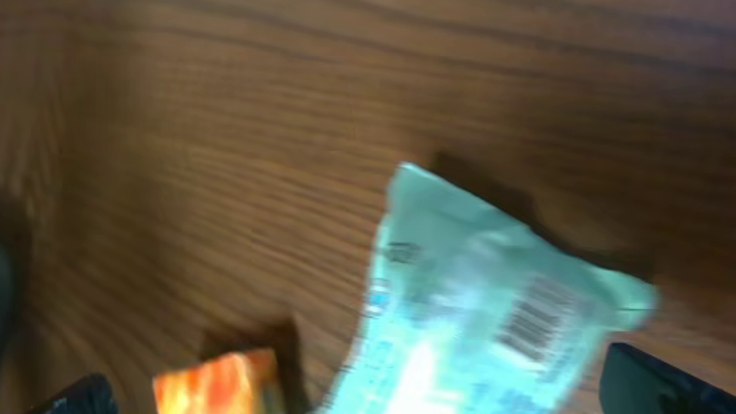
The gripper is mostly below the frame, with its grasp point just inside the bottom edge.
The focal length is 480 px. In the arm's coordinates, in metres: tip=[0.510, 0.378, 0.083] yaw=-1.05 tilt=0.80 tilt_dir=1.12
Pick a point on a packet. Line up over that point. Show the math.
Packet: pixel (219, 398)
Where the gripper would land: (432, 378)
Error right in the image ≈ -0.087 m
Error up in the image ≈ -0.013 m
Image right, in the arm's axes = (cos(yaw), sin(yaw)) = (cos(-1.05), sin(-1.05)) = (0.498, -0.867)
Image up, in the arm's axes = (-sin(yaw), cos(yaw)) = (0.867, 0.498)
Move = error right * image right + error up * image up = -0.087 * (0.498, -0.867) + (-0.013) * (0.867, 0.498) = (-0.055, 0.069) m
New position = tip + move = (0.510, 0.378) + (-0.055, 0.069) = (0.455, 0.447) m
Length of the move = sqrt((-0.055)^2 + 0.069^2) = 0.088 m
Lined up before moving (within 0.02 m)? 0.088 >= 0.02, so no
